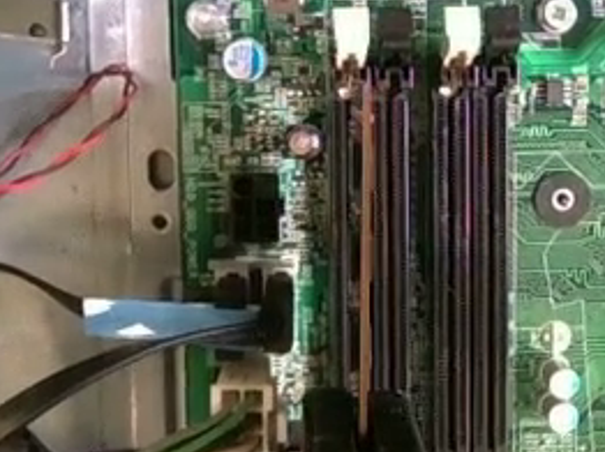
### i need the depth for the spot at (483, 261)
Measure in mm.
189 mm

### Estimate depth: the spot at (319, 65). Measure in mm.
186 mm

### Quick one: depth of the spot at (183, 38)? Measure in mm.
185 mm

